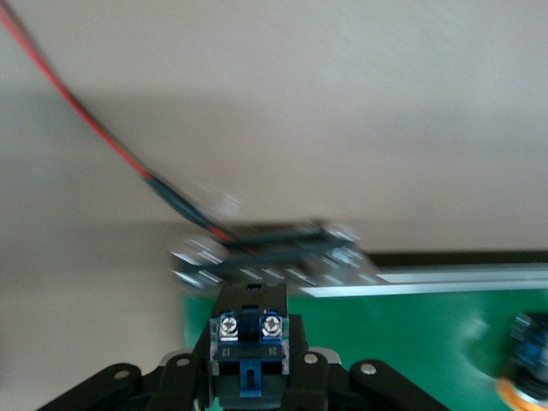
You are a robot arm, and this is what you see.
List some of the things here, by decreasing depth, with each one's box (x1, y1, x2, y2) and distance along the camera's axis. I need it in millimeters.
red and black wire: [0, 0, 235, 241], 249 mm
blue black electrical component: [210, 284, 289, 408], 111 mm

